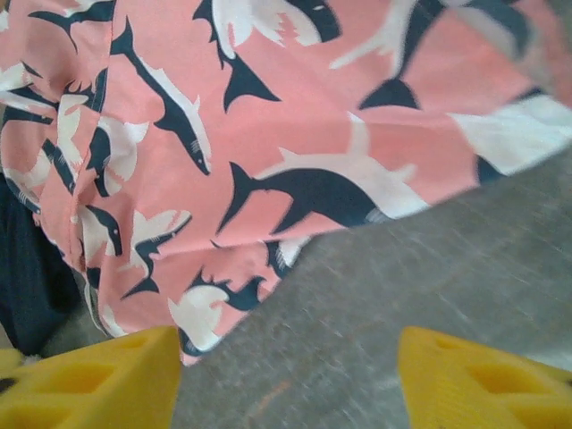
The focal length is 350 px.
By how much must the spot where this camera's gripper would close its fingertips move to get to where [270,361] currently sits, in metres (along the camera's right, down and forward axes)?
(-0.017, 0.095, 0.208)

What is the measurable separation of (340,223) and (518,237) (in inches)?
3.84

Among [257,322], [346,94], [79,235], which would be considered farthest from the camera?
[79,235]

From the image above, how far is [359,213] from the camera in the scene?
21.0 cm

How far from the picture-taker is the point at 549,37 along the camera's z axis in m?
0.168

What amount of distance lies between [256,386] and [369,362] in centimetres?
12.2

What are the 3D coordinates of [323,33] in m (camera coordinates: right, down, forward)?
(0.019, -0.100, 0.196)

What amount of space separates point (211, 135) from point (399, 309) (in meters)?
0.199

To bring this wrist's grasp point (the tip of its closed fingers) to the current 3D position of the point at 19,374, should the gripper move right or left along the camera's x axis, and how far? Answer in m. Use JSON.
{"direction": "left", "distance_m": 0.052}

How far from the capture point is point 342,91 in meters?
0.206

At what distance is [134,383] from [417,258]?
0.617 ft

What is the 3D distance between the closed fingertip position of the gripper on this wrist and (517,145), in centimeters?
14.5

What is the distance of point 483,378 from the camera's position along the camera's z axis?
2.79 inches

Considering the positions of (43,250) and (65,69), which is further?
(43,250)

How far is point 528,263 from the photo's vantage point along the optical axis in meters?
0.186

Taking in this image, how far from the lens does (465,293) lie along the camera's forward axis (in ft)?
0.677

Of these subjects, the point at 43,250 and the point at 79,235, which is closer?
the point at 79,235

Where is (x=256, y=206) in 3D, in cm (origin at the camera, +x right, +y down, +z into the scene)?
(-2.5, -0.3, 25.8)

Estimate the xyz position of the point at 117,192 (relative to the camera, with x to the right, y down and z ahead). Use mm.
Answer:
(-174, -19, 352)

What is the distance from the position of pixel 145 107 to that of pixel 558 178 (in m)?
0.315

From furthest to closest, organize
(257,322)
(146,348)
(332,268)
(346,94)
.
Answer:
1. (257,322)
2. (332,268)
3. (346,94)
4. (146,348)

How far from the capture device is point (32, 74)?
0.332 meters

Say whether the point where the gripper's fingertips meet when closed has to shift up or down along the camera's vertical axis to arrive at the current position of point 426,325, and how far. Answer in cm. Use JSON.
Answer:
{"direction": "down", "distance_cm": 3.8}

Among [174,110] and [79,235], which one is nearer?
[174,110]

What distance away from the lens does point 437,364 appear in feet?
0.232

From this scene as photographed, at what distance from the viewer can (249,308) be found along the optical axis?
0.947 feet

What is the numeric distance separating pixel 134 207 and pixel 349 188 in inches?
8.94
